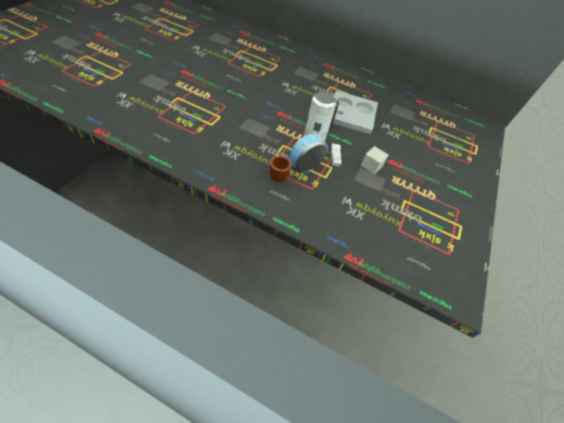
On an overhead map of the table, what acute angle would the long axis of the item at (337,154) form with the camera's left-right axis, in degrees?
87°
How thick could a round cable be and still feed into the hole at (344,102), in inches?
1.8 inches
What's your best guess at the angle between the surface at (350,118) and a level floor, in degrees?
1°
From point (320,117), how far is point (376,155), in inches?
6.4 inches
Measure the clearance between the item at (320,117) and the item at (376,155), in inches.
4.1 inches
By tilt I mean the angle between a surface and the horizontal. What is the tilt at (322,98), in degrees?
1°
